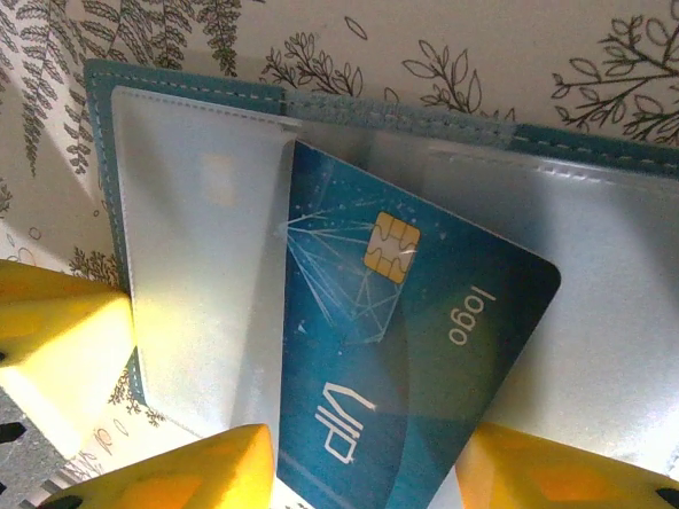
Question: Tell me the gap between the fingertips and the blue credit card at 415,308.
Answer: ~3.6 cm.

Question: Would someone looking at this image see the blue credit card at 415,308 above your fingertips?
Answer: Yes.

